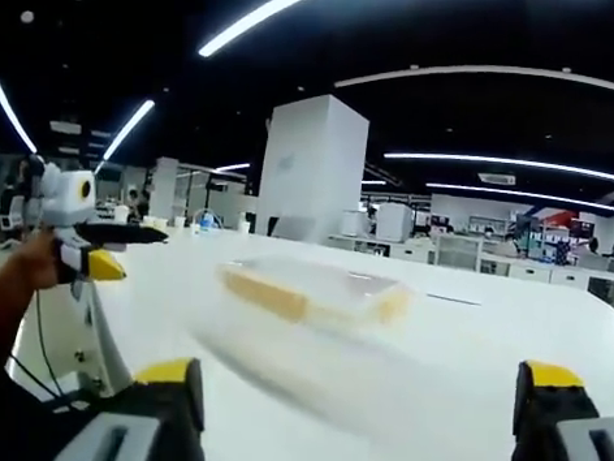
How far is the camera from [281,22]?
7.028 feet

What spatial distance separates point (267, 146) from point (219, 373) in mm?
3954

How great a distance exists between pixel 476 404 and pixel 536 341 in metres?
0.230

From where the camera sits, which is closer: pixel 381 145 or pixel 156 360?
pixel 156 360

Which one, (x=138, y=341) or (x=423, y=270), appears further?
(x=423, y=270)

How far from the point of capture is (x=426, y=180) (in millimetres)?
4761

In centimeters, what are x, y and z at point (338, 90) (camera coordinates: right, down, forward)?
(35.8, -187.1, 331.7)

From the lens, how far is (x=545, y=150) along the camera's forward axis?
10.015ft

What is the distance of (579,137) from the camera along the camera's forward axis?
7.423 feet

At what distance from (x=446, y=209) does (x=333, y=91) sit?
298.2 centimetres

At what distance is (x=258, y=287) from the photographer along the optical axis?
25.0cm

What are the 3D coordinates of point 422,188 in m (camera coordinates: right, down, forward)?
(2.091, -0.804, 4.701)

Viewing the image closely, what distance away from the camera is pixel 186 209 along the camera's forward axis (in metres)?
5.991

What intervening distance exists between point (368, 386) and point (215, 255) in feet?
2.385

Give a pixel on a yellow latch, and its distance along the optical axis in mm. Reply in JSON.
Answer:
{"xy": [266, 293], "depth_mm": 243}

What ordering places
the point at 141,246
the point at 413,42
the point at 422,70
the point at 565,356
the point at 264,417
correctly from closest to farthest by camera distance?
the point at 264,417 < the point at 565,356 < the point at 141,246 < the point at 413,42 < the point at 422,70

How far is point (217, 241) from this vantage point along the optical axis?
1.243m

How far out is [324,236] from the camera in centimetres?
334.6

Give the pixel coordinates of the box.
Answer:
(312, 289)
